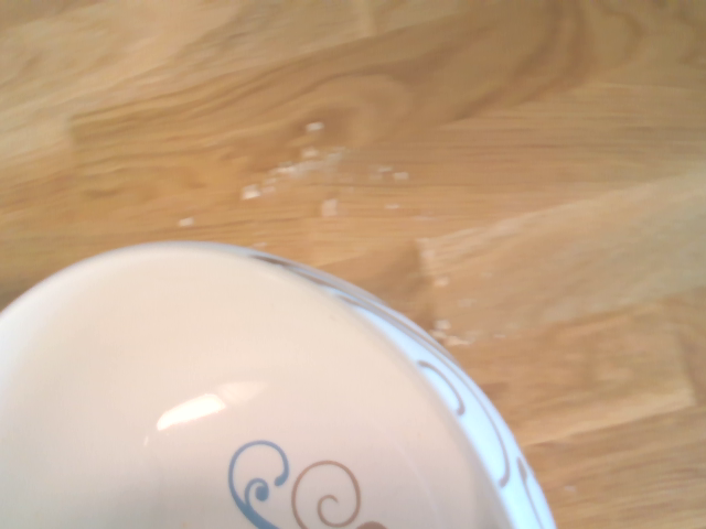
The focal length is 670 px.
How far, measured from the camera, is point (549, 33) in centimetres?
31.5

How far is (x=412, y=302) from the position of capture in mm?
304

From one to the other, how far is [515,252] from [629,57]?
0.345ft

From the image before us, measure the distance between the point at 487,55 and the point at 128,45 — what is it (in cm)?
17.1

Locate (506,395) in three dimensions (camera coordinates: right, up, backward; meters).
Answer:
(0.067, -0.060, -0.296)

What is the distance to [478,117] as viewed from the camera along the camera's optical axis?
31.2cm

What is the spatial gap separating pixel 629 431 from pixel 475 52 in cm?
18.4

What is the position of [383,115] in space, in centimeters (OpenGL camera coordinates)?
(1.3, 6.8, -31.4)

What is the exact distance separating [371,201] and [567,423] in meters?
0.131

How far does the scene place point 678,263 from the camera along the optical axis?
0.299 metres

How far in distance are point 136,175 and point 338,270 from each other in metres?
0.105

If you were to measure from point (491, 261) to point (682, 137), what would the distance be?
0.339 feet

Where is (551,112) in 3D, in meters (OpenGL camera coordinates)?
(0.091, 0.068, -0.310)

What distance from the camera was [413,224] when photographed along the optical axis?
0.308 metres

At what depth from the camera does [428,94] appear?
314mm

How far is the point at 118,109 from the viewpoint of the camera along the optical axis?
32.1 centimetres

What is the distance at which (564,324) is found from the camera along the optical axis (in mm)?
299

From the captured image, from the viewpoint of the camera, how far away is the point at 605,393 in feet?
0.965
